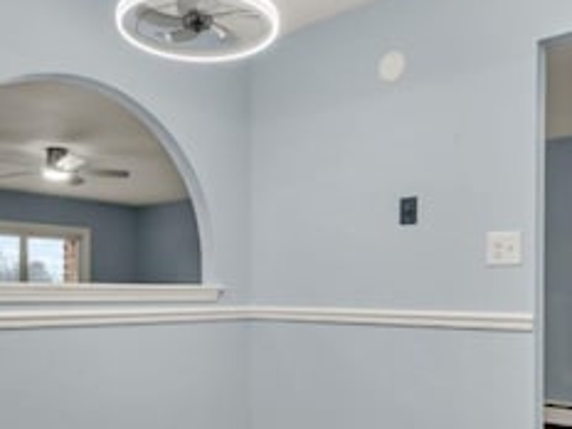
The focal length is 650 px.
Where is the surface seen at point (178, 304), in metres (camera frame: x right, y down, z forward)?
(-0.51, 0.43, 2.96)

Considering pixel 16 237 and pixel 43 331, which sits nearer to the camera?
pixel 43 331

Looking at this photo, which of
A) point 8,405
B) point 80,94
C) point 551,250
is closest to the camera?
point 8,405

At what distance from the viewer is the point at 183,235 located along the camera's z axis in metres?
8.84

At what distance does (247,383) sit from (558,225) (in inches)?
142

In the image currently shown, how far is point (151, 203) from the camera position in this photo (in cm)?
918

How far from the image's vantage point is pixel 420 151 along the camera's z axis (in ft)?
9.40

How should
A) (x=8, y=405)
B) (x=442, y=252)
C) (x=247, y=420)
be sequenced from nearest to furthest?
1. (x=8, y=405)
2. (x=442, y=252)
3. (x=247, y=420)

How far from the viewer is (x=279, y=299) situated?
3.23m

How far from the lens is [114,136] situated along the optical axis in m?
5.51

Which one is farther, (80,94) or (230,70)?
(80,94)

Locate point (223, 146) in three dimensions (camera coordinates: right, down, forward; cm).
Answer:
(-33, -31, 330)

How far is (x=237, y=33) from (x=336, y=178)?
0.96 m

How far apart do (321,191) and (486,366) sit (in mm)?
1084

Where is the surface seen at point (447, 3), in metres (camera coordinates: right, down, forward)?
(0.62, -0.82, 2.87)

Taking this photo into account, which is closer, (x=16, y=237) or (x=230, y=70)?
(x=230, y=70)

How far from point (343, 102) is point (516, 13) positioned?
2.55 ft

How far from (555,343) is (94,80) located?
180 inches

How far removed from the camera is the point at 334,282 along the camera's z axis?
3060 mm

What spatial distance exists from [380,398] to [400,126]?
1.17 meters

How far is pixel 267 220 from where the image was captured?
10.9 feet

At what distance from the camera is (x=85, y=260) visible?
28.5 feet

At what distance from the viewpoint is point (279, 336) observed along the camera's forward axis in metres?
3.21
